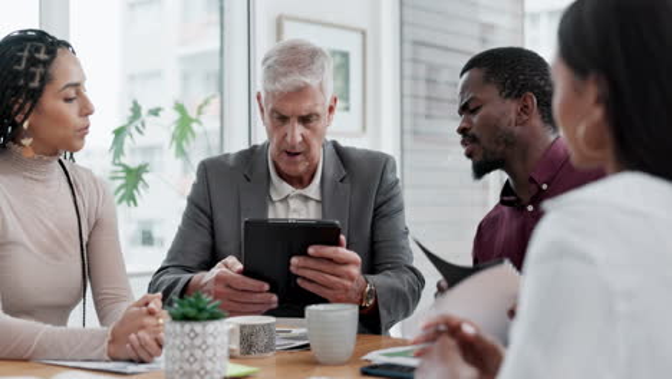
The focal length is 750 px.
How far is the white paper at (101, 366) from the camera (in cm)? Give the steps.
Endpoints: (41, 363), (161, 362)
Real size ≈ 24.1 cm
Size in pixels = √((161 - 41)² + (363 - 362)²) = 120 px
Distance = focal length × real size / size in pixels = 750 × 24.1 / 120 = 150.6 cm
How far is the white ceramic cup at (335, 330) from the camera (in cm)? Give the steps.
Endpoints: (331, 303), (331, 364)
Real size ≈ 12.4 cm
Size in pixels = 364 - 303 = 61 px
Distance = focal length × real size / size in pixels = 750 × 12.4 / 61 = 152.5 cm
